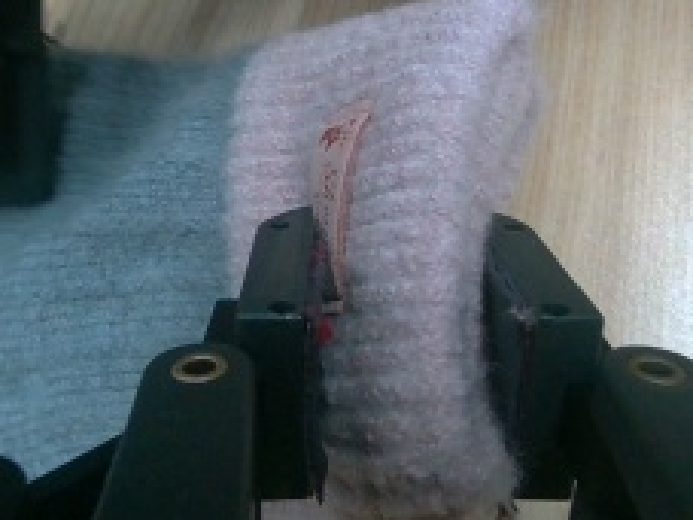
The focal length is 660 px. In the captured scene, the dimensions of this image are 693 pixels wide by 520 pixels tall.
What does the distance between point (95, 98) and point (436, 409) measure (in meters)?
0.114

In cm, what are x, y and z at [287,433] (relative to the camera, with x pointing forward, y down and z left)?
(7.9, 2.1, 0.7)

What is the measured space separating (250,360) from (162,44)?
0.133 metres

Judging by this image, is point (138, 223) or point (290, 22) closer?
point (138, 223)

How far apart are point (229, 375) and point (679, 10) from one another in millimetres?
127

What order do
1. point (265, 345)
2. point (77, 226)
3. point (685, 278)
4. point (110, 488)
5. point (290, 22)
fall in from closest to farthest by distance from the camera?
point (110, 488) < point (265, 345) < point (685, 278) < point (77, 226) < point (290, 22)

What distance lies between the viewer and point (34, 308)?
13.4 cm

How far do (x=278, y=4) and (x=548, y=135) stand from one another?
8.1 cm

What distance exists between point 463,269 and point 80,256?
0.276 ft

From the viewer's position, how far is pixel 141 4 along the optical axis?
18.7 cm

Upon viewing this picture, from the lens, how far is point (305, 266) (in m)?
0.087

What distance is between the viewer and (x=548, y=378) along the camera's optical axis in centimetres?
7.7

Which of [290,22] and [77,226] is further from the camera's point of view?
[290,22]

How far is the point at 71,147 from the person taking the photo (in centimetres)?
15.1

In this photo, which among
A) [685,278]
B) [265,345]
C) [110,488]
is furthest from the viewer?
[685,278]

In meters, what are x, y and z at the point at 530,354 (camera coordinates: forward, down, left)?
(0.076, 0.011, -0.021)

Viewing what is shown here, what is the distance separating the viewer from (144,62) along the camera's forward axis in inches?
6.35

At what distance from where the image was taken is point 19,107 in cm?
11.0

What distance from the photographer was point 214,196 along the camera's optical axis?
134mm

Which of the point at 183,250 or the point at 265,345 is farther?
the point at 183,250

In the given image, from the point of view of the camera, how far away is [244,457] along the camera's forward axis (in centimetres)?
5.9

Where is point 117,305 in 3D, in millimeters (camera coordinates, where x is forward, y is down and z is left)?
(130, 9, 46)

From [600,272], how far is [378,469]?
0.061m
